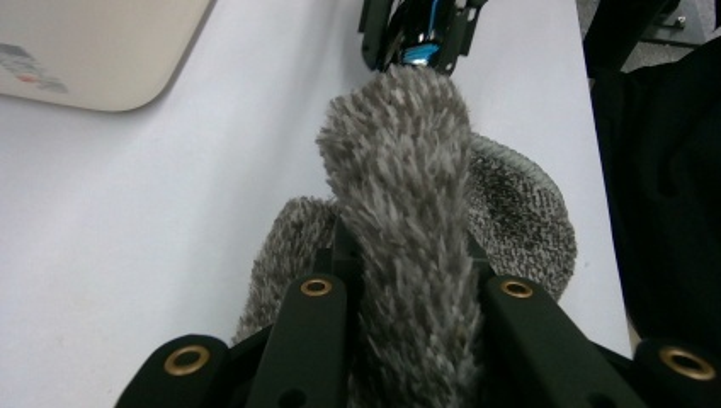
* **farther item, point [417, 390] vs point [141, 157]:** point [141, 157]
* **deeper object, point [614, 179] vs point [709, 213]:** point [614, 179]
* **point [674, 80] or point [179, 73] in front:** point [179, 73]
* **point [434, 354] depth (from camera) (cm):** 6.6
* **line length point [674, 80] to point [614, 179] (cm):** 12.4
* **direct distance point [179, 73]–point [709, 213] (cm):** 38.3
